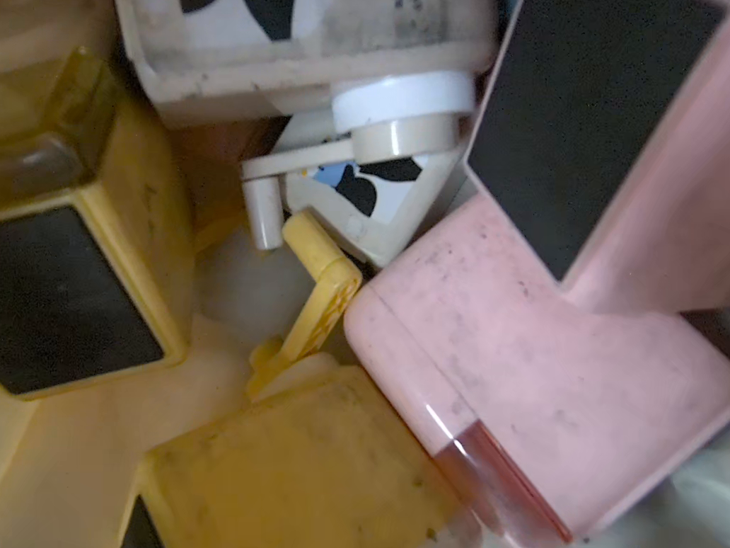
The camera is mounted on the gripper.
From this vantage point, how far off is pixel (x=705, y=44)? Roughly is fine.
7 cm
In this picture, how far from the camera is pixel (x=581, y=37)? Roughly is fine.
9 cm
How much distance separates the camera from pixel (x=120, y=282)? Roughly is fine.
10 cm
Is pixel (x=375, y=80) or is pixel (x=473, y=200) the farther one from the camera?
pixel (x=473, y=200)
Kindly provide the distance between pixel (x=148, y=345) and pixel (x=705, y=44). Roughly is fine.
11 cm
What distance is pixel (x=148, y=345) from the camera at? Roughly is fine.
11 cm
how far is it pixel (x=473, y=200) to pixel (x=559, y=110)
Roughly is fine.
4 cm
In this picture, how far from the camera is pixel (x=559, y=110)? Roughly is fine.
9 cm
